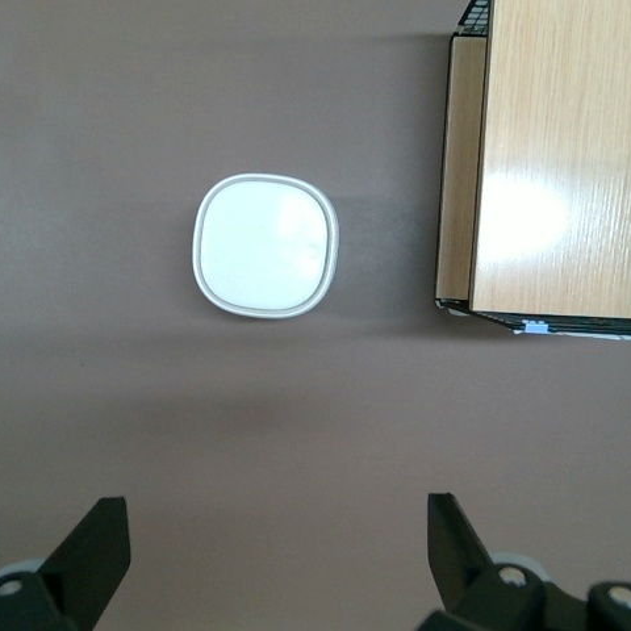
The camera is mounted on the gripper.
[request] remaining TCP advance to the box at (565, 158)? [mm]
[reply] 290 mm
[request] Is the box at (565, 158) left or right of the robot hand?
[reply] right
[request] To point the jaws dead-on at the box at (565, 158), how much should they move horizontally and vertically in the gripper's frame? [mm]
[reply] 219 mm to the right, then 151 mm up
